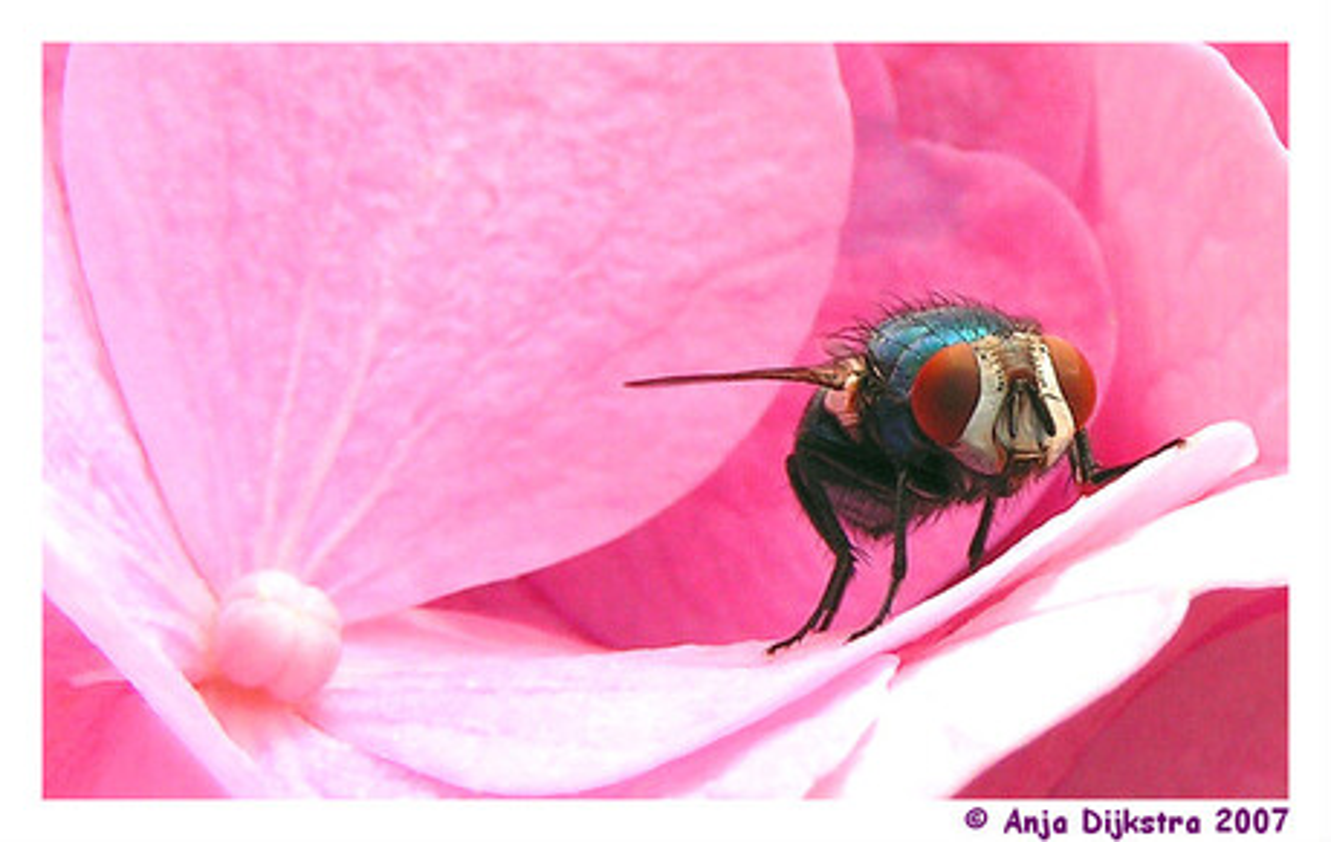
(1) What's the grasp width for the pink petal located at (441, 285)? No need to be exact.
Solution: 15 millimeters
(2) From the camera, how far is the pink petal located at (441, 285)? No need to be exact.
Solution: 59 millimeters
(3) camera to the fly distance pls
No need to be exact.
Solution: 54 millimeters
